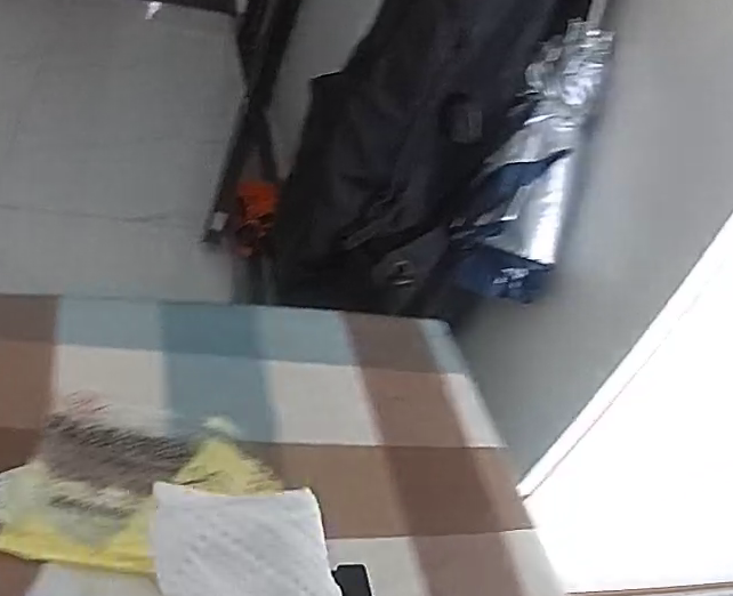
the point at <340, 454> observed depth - 403mm
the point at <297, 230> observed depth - 656mm
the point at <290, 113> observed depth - 1346mm
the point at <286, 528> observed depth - 103mm
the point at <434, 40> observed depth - 498mm
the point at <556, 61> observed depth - 507mm
